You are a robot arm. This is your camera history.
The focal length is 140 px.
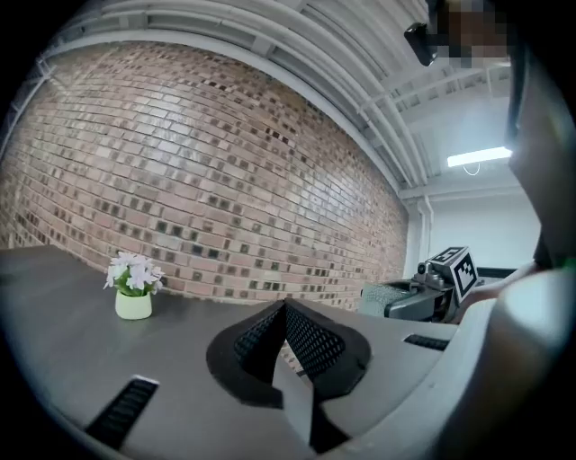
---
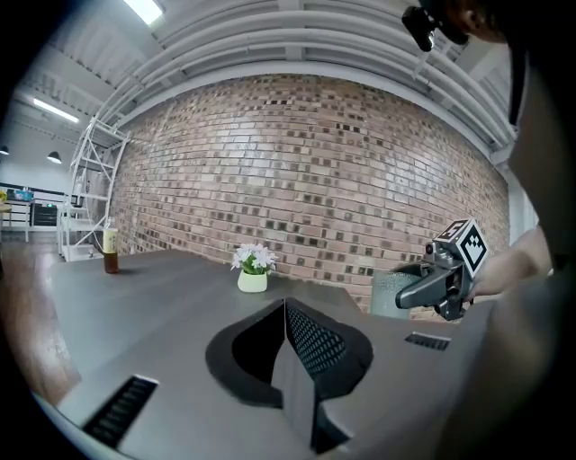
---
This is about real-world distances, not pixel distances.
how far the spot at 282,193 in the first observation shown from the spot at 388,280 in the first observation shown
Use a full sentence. distance from the spot at 282,193 in the first observation shown to the spot at 388,280 in the first observation shown is roughly 203.9 cm
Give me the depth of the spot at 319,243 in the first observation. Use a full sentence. The depth of the spot at 319,243 in the first observation is 92.6 cm.
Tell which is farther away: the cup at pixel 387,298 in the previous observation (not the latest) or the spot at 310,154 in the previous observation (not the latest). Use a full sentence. For the cup at pixel 387,298 in the previous observation (not the latest) versus the spot at 310,154 in the previous observation (not the latest), the deeper object is the spot at 310,154 in the previous observation (not the latest).
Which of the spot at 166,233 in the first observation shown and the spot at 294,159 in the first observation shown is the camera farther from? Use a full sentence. Between the spot at 166,233 in the first observation shown and the spot at 294,159 in the first observation shown, the object deeper in the scene is the spot at 294,159 in the first observation shown.
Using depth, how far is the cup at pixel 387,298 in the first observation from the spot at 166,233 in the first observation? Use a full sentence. Measured point to point, the cup at pixel 387,298 in the first observation and the spot at 166,233 in the first observation are 74.1 cm apart.
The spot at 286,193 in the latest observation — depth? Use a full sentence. The camera sees the spot at 286,193 in the latest observation at a depth of 75.8 cm.
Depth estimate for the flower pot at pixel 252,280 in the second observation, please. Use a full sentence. Relative to the camera, the flower pot at pixel 252,280 in the second observation sits at a depth of 52.0 cm.
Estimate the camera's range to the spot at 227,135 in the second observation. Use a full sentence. The distance between the lens and the spot at 227,135 in the second observation is 79.7 cm.
